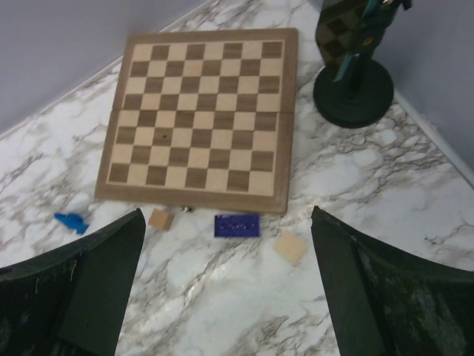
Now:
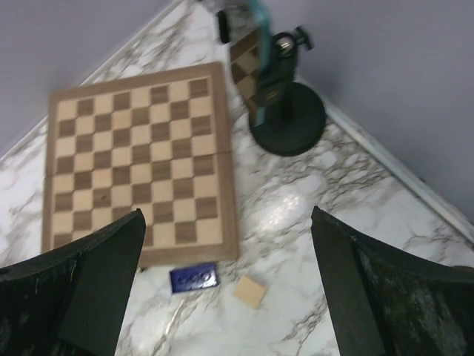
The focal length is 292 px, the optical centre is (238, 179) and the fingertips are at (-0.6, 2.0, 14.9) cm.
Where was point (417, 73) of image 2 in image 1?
out of view
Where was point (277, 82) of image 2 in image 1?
[377, 28]
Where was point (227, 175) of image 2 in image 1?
[288, 133]
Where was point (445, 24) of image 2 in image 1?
out of view
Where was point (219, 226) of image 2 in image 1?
[272, 180]
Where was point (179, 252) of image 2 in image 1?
[228, 198]
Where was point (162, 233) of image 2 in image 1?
[215, 178]
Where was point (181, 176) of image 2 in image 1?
[241, 128]
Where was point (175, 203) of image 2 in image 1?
[232, 152]
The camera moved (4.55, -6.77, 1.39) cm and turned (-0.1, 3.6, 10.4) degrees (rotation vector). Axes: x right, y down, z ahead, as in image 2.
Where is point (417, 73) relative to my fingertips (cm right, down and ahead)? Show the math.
In image 1: out of view, so can't triangulate
Estimated depth ≈ 29.1 cm
Right of the camera ≈ 18.1 cm
Down from the camera ≈ -10.7 cm
Offset = (right, down, depth) - fingertips = (18.1, -10.7, 29.1) - (-0.6, 2.0, 14.9) = (18.7, -12.7, 14.2) cm
Between the fingers? no
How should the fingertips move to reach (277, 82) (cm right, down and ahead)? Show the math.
In image 1: (377, 28)
Lens distortion: small
Corrected for the turn = (377, 28) rotated by (0.1, -3.6, -10.4) degrees = (327, 11)
Disparity in y = 11 - 82 = -71 px
Pixels from centre = 11 - 179 = -168 px
Depth = (focal length * move down - pixels from centre * move ahead) / disparity = (292 * (-6.77) - (-168) * 1.39) / (-71) = (-1976.84 - (-233.52)) / (-71) = -1743.32 / (-71) = 24.6 cm
Right of the camera = (x - centre x) * depth / focal length = (277 - 238) * 24.6 / 292 = 3.3 cm
Down from the camera = (y - centre y) * depth / focal length = (82 - 179) * 24.6 / 292 = -8.2 cm
Offset = (right, down, depth) - fingertips = (3.3, -8.2, 24.6) - (-0.6, 2.0, 14.9) = (3.9, -10.2, 9.7) cm
Between the fingers? no
